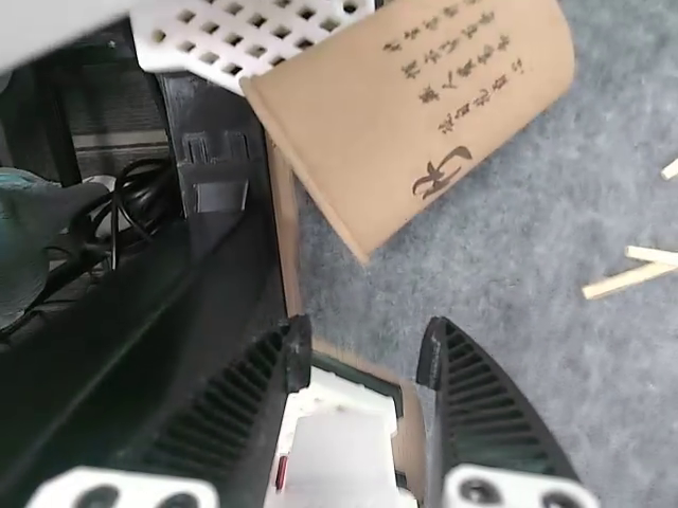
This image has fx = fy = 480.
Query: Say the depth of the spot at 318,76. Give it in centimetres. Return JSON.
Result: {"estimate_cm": 12.7}
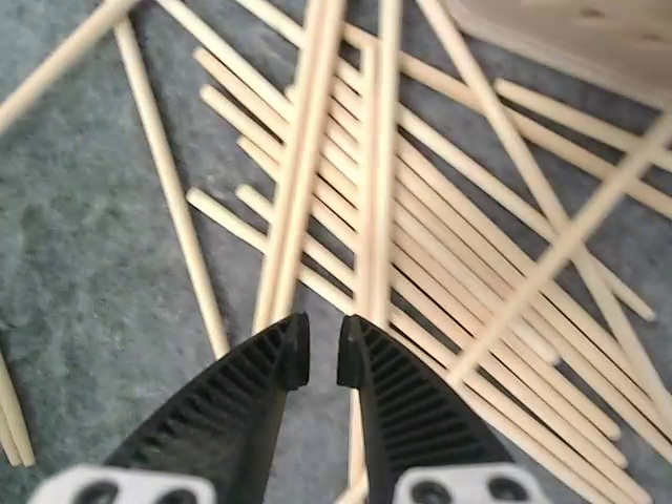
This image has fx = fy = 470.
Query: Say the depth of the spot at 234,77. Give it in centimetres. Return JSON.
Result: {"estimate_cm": 15.7}
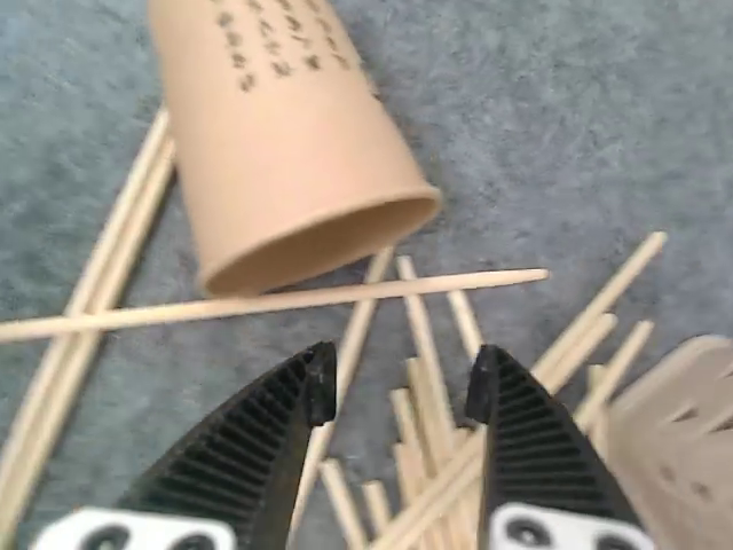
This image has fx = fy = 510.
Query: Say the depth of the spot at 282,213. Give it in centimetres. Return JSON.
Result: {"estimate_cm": 12.8}
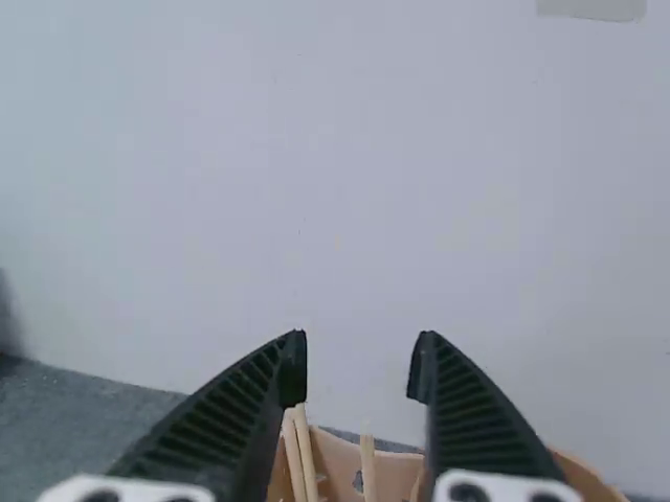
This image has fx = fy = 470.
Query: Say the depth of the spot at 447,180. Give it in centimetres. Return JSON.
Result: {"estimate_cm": 30.4}
